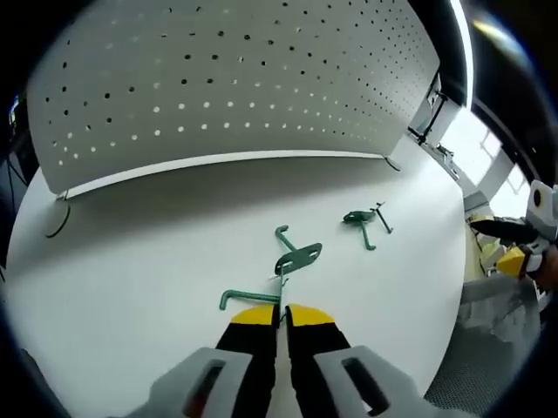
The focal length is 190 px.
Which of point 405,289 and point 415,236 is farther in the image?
point 415,236

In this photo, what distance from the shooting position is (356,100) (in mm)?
233

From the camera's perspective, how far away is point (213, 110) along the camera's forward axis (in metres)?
0.158

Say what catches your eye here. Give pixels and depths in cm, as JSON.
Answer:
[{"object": "white perforated mounting plate", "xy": [235, 78], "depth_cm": 14.1}, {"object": "green hook assembly", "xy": [298, 258], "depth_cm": 14.2}, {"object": "white table", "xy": [131, 261], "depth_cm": 10.8}]

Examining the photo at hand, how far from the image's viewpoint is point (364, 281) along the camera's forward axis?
6.28 inches

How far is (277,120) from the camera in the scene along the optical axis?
209 mm

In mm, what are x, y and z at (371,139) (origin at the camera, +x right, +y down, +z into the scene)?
(203, -172, 344)

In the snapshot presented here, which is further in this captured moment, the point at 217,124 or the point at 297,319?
the point at 217,124

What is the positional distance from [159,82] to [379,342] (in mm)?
306

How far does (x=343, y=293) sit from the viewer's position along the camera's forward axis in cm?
14.6

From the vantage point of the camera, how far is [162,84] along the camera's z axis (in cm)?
10.7

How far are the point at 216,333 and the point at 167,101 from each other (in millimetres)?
198

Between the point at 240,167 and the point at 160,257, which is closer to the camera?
the point at 160,257

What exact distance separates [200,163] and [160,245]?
0.115 m

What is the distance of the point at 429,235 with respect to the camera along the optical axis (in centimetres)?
26.0

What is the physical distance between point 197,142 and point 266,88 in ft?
0.318

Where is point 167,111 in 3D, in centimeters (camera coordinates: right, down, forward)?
(-10.8, -10.2, 13.2)

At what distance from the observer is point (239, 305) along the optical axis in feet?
0.387
